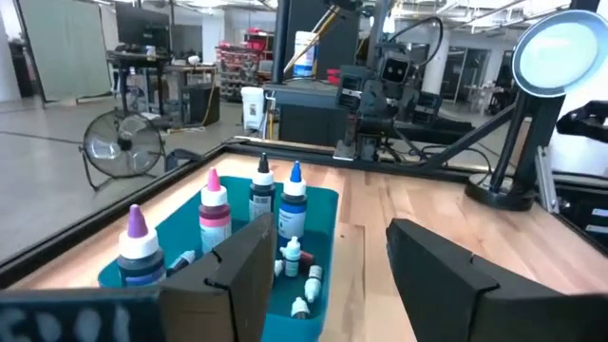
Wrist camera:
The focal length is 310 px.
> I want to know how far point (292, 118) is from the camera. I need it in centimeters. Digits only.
138.5
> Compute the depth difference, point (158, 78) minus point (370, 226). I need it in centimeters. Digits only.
351.3
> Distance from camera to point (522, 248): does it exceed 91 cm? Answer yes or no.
No
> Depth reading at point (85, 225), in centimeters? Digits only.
40.9
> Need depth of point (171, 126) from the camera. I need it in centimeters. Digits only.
416.9
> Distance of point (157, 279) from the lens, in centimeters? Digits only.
26.2
